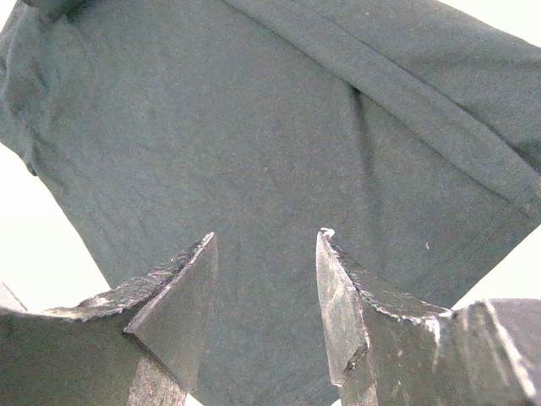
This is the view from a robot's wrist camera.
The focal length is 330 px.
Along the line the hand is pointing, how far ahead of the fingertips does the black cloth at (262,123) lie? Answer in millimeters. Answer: 165 millimeters.
